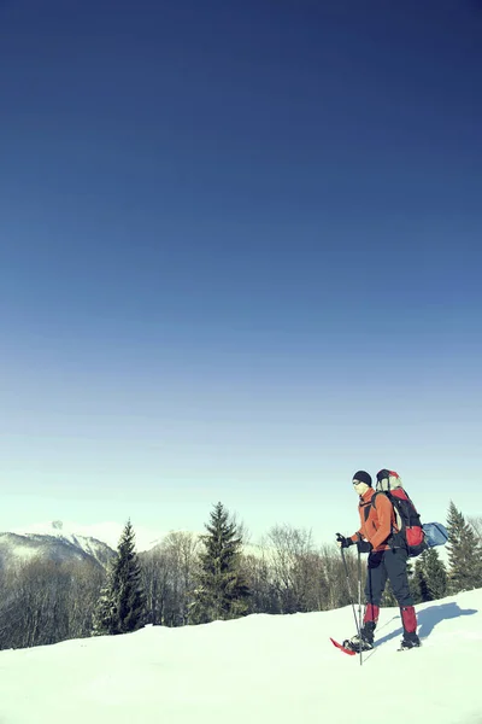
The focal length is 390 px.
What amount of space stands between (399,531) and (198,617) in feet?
97.9

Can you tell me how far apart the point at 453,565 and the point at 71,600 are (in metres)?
50.9

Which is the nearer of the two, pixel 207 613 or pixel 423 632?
pixel 423 632

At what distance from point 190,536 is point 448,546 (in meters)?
41.4

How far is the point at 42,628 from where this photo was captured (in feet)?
169

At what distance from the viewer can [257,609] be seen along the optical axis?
47375mm

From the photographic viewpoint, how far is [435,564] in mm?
40625

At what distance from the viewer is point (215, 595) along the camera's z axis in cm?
2977

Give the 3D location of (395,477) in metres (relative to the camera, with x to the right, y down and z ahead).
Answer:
(2.35, 1.75, 5.93)

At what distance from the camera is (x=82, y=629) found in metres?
49.4

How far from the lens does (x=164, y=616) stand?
48750 millimetres

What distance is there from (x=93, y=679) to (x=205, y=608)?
29.4 meters

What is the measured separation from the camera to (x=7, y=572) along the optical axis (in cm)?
7281

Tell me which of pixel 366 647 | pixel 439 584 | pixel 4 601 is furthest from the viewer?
pixel 4 601

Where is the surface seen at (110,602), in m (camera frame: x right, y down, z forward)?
(-9.98, 18.35, 29.84)

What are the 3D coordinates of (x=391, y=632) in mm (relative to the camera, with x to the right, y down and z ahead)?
(2423, 4369, 6312)

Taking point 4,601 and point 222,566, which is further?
point 4,601

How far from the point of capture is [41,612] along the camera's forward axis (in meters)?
53.6

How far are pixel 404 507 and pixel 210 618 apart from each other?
2926 centimetres

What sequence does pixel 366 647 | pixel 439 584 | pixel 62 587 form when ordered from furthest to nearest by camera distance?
1. pixel 62 587
2. pixel 439 584
3. pixel 366 647

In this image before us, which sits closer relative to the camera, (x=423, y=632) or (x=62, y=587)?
(x=423, y=632)

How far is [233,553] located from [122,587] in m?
8.89

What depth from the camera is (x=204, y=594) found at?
29.8 m
